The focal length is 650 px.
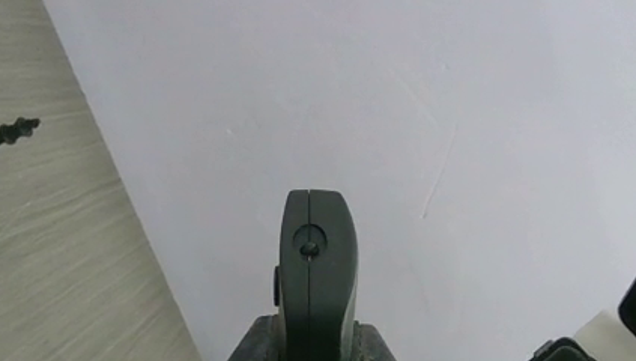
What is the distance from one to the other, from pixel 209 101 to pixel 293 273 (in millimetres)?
660

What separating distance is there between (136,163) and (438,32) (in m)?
0.372

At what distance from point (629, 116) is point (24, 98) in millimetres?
621

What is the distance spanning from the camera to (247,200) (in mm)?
764

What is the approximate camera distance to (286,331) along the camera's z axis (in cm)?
10.6

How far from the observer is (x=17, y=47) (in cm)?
65.4

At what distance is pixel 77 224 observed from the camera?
63.6cm

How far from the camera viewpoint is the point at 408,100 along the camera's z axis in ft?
2.397

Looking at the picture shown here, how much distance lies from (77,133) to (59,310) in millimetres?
219

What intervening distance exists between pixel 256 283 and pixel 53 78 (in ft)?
1.041

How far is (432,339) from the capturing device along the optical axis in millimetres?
769

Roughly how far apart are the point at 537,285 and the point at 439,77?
0.867 feet

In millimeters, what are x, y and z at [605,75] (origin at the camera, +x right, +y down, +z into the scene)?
(306, -110, 703)

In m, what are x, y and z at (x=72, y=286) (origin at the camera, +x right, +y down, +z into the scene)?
(-0.225, 0.098, 0.590)

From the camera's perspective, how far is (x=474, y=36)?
2.339 ft

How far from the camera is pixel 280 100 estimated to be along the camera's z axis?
74.4 cm

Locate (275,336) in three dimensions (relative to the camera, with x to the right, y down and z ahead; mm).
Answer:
(-8, 30, 123)

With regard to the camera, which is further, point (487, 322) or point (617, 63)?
point (487, 322)

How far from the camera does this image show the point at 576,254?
73.5 centimetres
